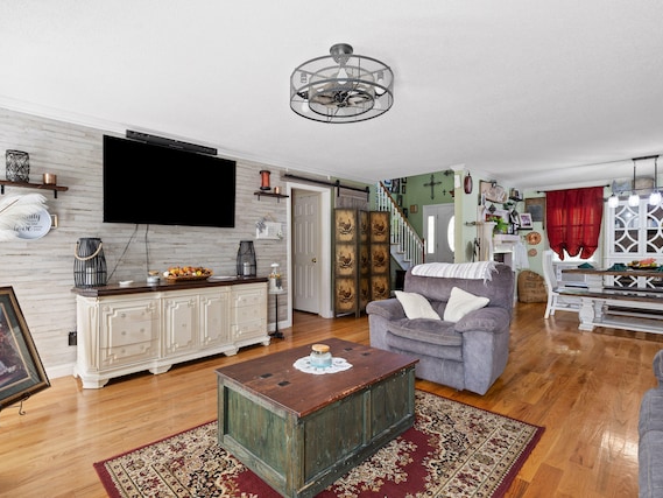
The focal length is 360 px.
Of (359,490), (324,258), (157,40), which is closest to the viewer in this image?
(359,490)

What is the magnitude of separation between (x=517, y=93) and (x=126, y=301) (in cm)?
381

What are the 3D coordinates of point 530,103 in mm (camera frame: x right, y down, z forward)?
(1744, -1279, 3198)

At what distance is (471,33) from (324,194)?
4.01 metres

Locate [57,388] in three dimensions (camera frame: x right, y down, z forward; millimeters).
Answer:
(-2352, 1200, 2951)

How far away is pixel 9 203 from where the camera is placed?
2767 mm

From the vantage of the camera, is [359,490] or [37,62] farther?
[37,62]

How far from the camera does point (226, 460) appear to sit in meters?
1.99

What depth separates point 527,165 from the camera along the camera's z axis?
569cm

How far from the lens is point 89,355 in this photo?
9.68 ft

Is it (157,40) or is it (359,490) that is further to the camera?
(157,40)

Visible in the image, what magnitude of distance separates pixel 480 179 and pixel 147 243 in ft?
17.2

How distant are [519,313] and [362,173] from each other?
3.68m

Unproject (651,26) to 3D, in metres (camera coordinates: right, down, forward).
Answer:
(1.81, -1.26, 2.09)

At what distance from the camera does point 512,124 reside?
375cm

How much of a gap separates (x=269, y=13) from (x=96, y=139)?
2.52m

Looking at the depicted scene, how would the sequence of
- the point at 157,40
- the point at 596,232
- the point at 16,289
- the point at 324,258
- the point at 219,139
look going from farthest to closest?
the point at 596,232, the point at 324,258, the point at 219,139, the point at 16,289, the point at 157,40

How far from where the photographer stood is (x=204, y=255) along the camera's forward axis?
429 centimetres

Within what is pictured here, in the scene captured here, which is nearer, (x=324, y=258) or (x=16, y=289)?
(x=16, y=289)

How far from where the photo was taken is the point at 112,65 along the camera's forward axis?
239 cm

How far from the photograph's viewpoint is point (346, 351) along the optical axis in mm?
2499

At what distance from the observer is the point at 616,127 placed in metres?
3.89

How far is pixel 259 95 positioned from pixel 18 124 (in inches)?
83.8
